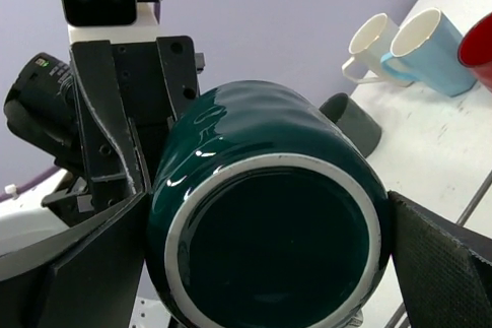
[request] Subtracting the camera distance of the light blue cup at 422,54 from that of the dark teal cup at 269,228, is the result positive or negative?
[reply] Negative
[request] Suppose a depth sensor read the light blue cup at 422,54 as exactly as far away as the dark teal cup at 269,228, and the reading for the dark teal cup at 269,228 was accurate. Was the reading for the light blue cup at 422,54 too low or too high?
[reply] Too low
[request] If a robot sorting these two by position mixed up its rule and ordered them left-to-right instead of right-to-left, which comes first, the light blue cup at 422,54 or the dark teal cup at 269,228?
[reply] The dark teal cup
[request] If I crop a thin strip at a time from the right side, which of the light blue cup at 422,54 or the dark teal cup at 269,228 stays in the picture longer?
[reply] The dark teal cup
